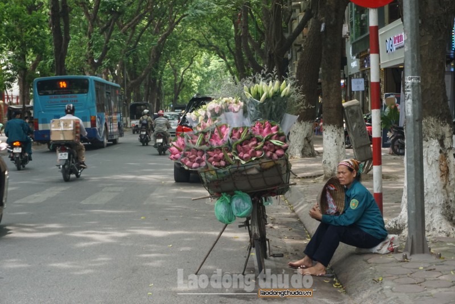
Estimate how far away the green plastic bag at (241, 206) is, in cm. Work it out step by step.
Endpoints: (240, 191), (240, 218)
Physical span ≈ 23.1 cm
Span in the image = 218 − 191 = 27 px
Focal length ≈ 690 px
Distance from the camera = focal length × physical span / span in the image = 690 × 23.1 / 27 = 590.3 cm
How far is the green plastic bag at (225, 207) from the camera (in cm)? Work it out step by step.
Endpoints: (221, 194), (228, 224)
Physical span ≈ 26.9 cm
Span in the image = √((228 − 221)² + (224 − 194)²) = 31 px
Distance from the camera = focal length × physical span / span in the image = 690 × 26.9 / 31 = 598.7 cm
